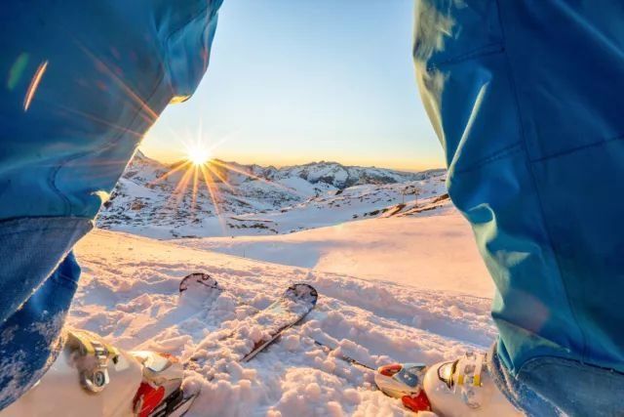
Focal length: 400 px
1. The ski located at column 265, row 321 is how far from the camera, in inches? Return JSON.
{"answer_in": 63.5}
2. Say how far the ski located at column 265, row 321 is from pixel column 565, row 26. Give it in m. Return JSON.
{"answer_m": 1.355}
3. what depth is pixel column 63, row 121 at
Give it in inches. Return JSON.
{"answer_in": 37.3}
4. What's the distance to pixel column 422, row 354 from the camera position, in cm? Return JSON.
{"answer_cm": 154.8}
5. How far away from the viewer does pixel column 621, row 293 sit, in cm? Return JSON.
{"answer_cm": 94.6}
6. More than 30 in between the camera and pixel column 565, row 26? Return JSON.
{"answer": true}
